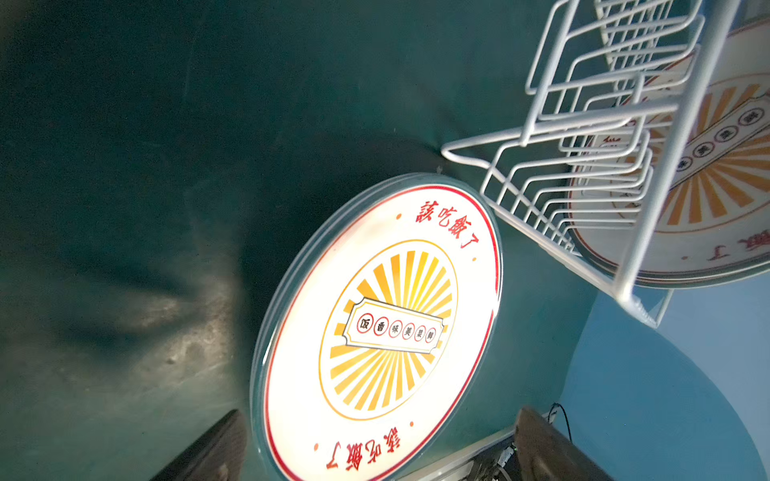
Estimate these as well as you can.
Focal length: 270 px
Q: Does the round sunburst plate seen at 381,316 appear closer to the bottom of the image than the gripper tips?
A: no
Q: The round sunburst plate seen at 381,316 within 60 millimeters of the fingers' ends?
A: no
